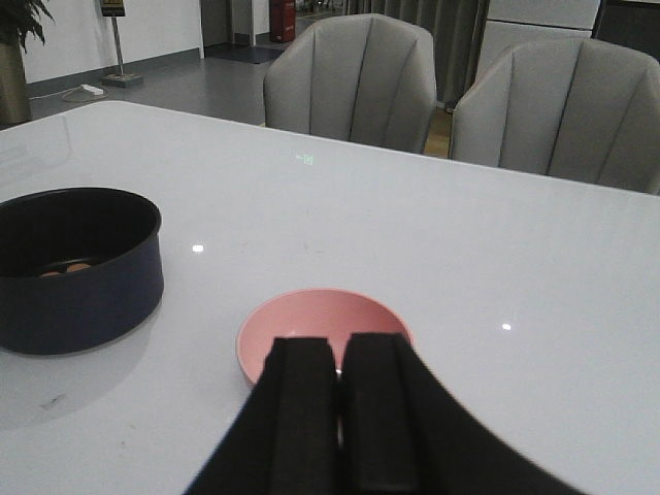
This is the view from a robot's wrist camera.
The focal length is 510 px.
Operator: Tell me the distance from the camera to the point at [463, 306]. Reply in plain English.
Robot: Close to 52.7 cm.
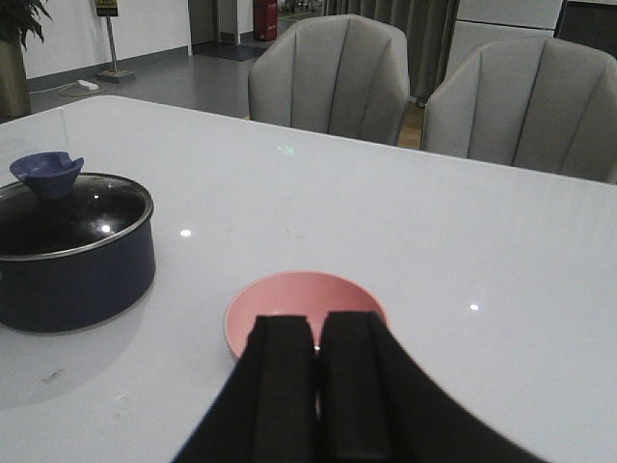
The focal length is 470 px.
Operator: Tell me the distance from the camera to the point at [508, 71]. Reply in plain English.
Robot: Close to 118.2 cm.
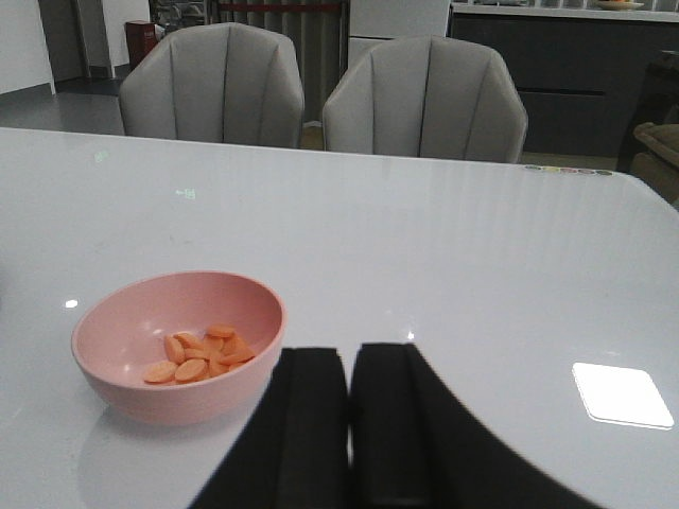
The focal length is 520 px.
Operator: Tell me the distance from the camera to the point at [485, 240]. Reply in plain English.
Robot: Close to 60.7 cm.
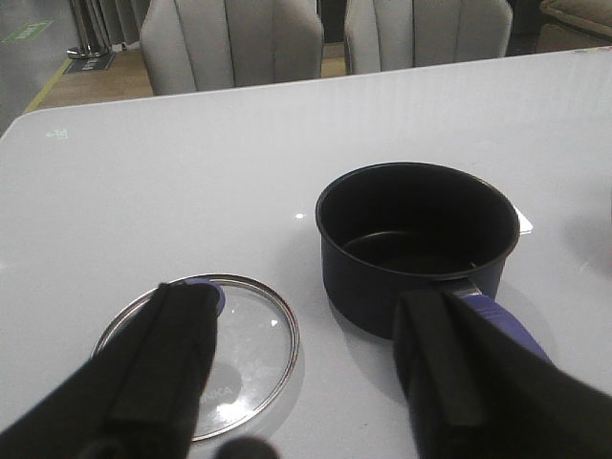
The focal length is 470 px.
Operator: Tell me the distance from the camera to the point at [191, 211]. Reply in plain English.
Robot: Close to 56.3 cm.
